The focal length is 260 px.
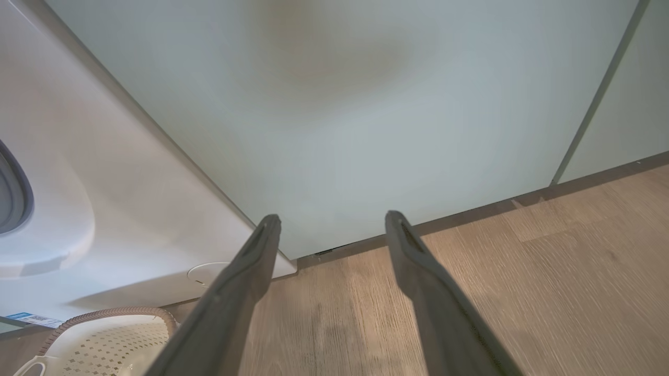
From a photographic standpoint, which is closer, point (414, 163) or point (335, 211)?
point (414, 163)

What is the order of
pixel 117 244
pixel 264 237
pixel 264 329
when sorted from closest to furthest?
pixel 264 237
pixel 117 244
pixel 264 329

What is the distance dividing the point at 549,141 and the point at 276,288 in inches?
19.05

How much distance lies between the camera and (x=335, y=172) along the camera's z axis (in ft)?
0.94

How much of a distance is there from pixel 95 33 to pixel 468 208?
445 mm

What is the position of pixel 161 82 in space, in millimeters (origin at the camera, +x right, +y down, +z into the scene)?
(-127, -79, 185)

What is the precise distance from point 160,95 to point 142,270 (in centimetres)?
31.6

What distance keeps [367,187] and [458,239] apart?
24.7 centimetres

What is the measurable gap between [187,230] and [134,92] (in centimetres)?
18.8

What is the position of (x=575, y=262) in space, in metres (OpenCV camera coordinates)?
(0.373, 0.113, 0.379)

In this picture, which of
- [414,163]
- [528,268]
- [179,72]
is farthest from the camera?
[528,268]

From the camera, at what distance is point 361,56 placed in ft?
0.64

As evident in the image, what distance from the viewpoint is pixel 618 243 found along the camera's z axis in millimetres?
376

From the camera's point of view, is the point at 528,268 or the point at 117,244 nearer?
the point at 117,244

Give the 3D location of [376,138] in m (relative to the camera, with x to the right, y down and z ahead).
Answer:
(0.044, -0.050, 0.258)

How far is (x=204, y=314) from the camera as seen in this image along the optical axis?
6.3 cm

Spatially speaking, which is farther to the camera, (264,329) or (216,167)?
(264,329)

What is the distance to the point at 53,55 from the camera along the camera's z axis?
15.9 cm

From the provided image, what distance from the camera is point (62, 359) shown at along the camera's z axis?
0.40 m

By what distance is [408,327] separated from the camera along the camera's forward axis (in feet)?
1.28

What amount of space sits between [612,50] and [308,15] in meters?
0.28

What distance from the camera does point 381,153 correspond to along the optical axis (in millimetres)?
275

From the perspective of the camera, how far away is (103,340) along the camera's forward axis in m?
0.44
